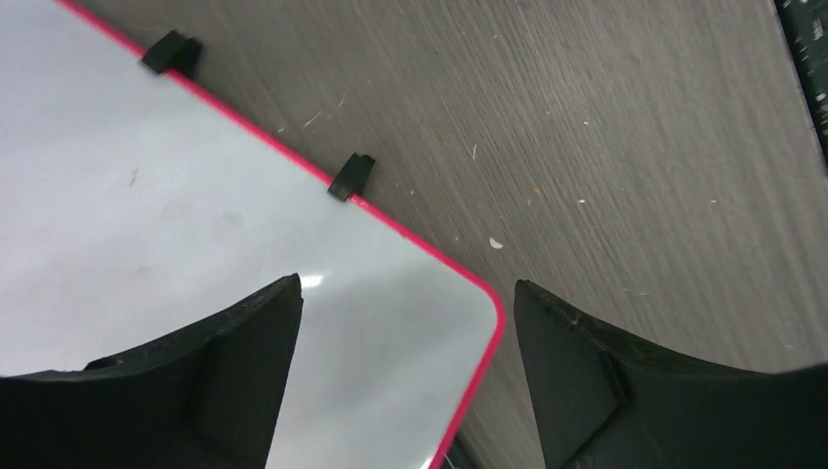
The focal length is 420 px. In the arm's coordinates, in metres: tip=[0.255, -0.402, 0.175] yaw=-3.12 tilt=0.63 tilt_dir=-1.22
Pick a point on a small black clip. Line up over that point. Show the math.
Small black clip: pixel (351, 176)
Where the gripper would land: (460, 204)
Offset right in the picture ≈ -0.065 m
Offset up in the picture ≈ 0.021 m
Picture right, in the arm's axes = (cos(yaw), sin(yaw)) = (cos(-3.12), sin(-3.12)) = (-1.000, -0.022)
Picture up, in the arm's axes = (-sin(yaw), cos(yaw)) = (0.022, -1.000)
Move = offset right × picture right + offset up × picture up = -0.065 × (-1.000, -0.022) + 0.021 × (0.022, -1.000) = (0.065, -0.020) m
Target = tip + move = (0.255, -0.402) + (0.065, -0.020) = (0.320, -0.422) m
Distance to move = √(0.065² + (-0.020)²) = 0.068 m
Lined up before the move (within 0.02 m)? 0.068 ≥ 0.02, so no
